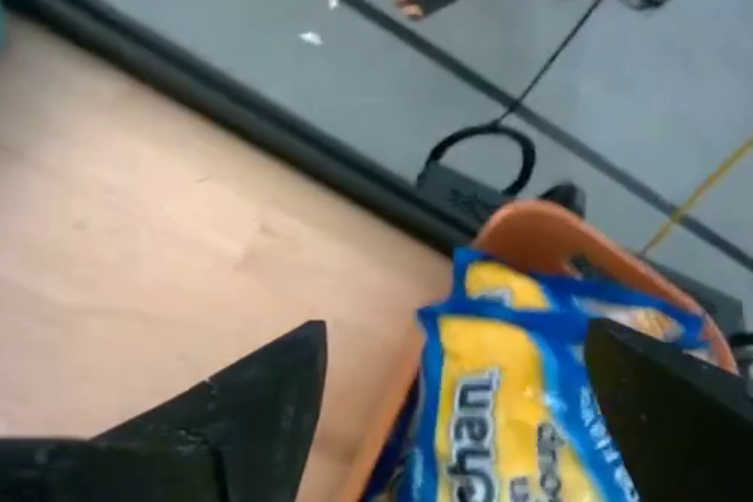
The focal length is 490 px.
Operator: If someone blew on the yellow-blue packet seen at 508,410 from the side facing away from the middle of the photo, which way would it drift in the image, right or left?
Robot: left
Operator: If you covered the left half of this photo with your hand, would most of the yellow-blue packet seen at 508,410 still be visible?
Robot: yes
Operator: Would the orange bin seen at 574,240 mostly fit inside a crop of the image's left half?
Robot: no
